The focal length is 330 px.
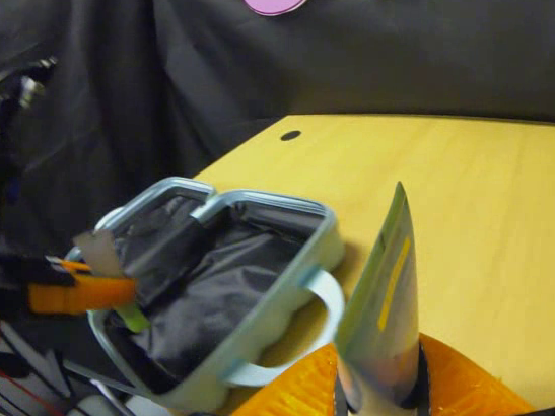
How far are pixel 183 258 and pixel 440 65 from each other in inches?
24.91

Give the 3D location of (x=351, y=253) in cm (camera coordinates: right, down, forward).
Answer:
(9.3, 6.6, 40.0)

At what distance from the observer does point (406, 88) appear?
623mm

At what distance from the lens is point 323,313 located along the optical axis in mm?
340

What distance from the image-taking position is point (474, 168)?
0.444m

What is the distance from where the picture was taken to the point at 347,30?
1.976 ft

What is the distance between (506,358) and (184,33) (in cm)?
114.5

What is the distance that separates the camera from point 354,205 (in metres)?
0.477

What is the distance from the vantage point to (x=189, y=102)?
1049 mm

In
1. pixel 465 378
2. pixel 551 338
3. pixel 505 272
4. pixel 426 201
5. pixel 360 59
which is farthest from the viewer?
pixel 360 59

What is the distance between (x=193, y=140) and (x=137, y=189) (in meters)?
0.286

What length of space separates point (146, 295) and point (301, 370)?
0.400m

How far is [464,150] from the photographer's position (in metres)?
0.494

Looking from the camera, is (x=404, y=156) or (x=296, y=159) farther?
(x=296, y=159)

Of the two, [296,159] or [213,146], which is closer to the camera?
[296,159]

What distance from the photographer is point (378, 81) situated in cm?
64.9

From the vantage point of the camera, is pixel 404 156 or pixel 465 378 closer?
pixel 465 378

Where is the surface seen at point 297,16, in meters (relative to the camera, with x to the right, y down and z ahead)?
(0.011, -0.504, 0.642)

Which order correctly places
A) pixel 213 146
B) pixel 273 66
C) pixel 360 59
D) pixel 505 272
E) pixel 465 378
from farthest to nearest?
pixel 213 146, pixel 273 66, pixel 360 59, pixel 505 272, pixel 465 378

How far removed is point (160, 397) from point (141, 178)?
3.144 feet

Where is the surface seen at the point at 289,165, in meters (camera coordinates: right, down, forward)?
(0.024, -0.100, 0.678)

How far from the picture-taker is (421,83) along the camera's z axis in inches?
23.38

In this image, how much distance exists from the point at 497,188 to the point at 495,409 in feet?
1.411
